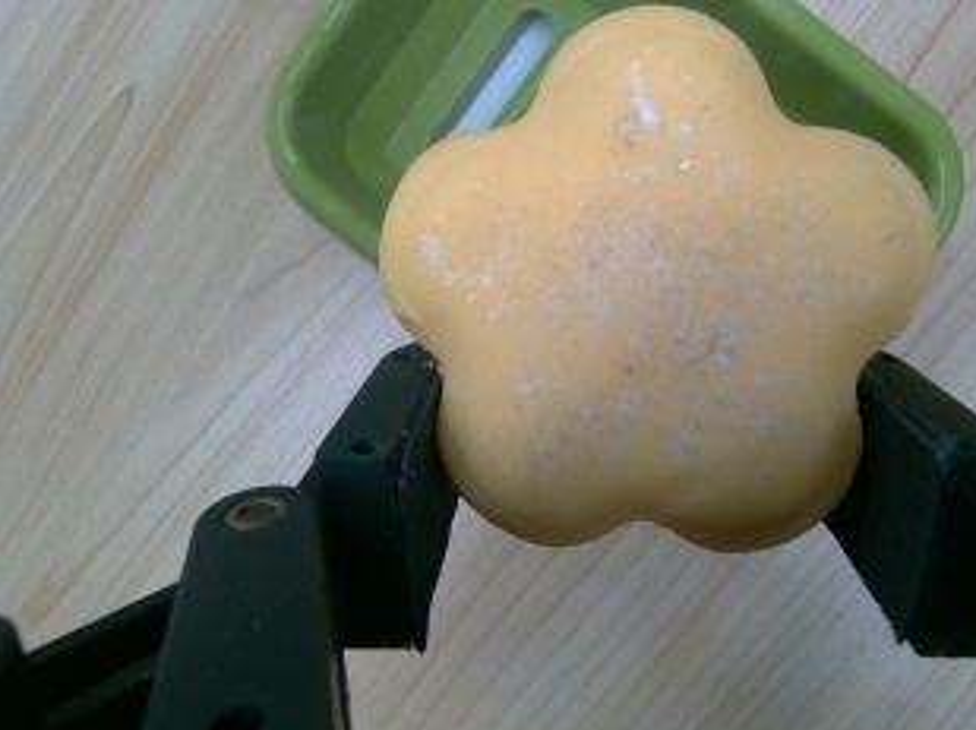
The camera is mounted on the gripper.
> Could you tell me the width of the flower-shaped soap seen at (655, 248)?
Something like 6.3 cm.
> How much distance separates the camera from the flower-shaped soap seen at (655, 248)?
Around 7.6 cm.
